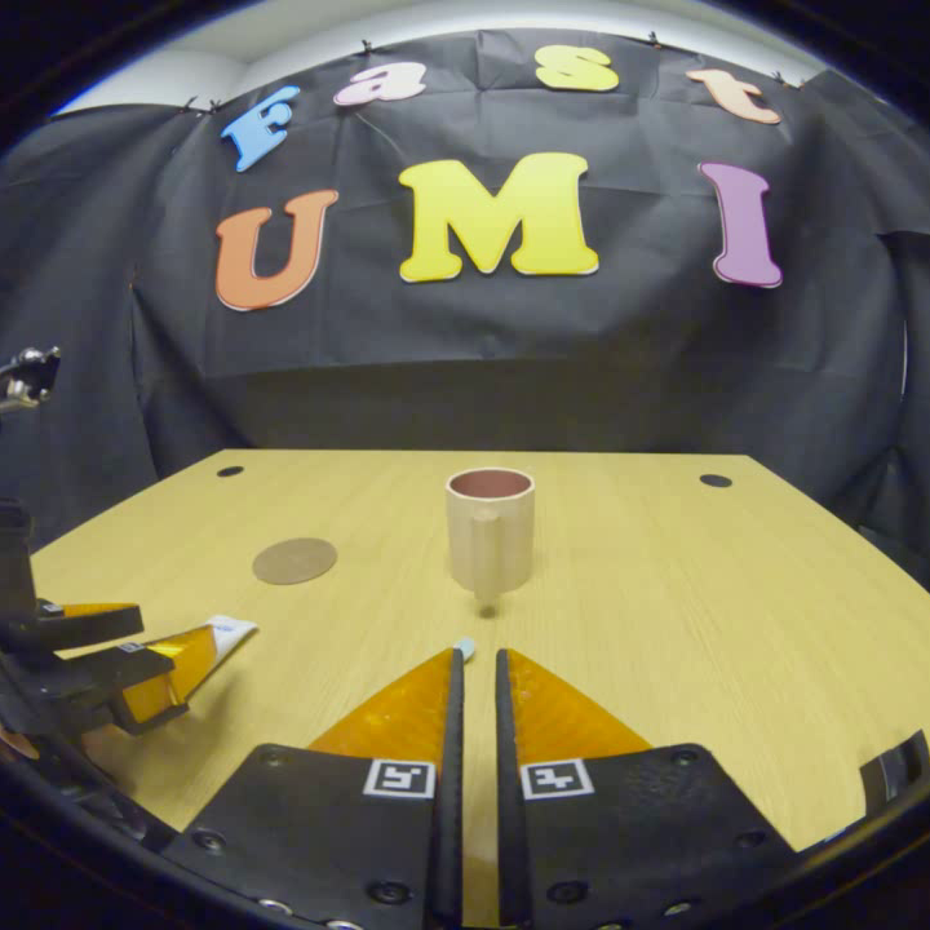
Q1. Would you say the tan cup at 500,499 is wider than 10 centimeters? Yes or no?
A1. No

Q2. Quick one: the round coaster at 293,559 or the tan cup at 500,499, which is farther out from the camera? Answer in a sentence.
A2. In this photo, of the tan cup at 500,499 and the round coaster at 293,559, the more distant one is the round coaster.

